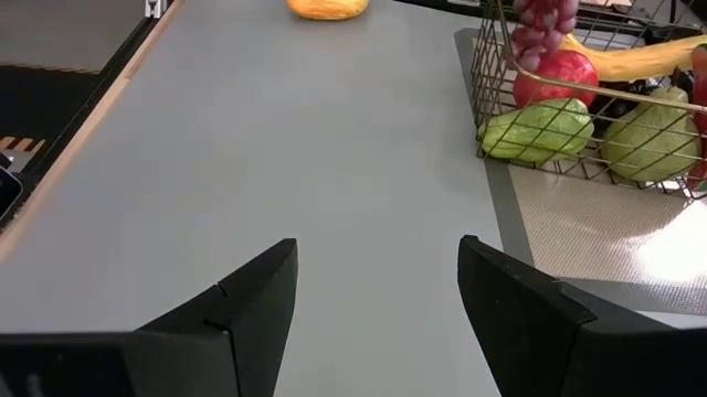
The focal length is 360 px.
To line the gripper up with the apple seen at 566,65, it should move 0.203 m right and 0.052 m up.
The camera is separated from the apple seen at 566,65 by 0.356 m.
